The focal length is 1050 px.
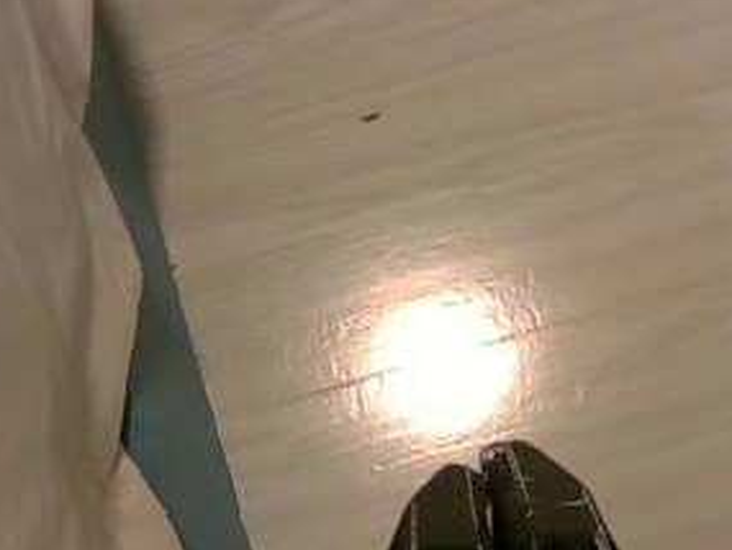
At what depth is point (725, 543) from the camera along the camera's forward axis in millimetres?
634

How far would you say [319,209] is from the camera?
70.4cm

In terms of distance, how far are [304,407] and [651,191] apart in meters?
0.267

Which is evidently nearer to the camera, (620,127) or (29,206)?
(29,206)

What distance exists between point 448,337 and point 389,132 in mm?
144

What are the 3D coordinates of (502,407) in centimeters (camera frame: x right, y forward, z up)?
(8.8, 66.6, -8.5)

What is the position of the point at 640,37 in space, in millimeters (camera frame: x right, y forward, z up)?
(186, 717, 160)

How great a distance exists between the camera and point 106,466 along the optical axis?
437 millimetres

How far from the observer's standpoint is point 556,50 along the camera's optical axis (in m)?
0.719

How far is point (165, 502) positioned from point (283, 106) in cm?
33.3

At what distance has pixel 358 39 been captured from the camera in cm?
73.3

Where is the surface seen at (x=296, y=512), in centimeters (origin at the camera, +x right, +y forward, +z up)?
(-4.5, 66.3, -15.3)

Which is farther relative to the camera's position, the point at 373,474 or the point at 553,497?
the point at 373,474

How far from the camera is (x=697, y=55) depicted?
71.0cm

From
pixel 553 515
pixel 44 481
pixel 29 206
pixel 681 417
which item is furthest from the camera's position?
pixel 681 417

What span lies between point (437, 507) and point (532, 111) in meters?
0.639

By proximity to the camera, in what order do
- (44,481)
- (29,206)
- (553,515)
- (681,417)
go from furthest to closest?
1. (681,417)
2. (29,206)
3. (44,481)
4. (553,515)

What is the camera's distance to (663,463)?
0.649 metres

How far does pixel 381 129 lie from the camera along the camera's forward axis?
71.3cm

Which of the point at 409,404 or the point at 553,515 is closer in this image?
the point at 553,515

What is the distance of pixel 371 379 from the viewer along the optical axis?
678mm

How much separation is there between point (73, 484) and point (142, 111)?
419mm

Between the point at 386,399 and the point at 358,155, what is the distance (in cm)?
16.4
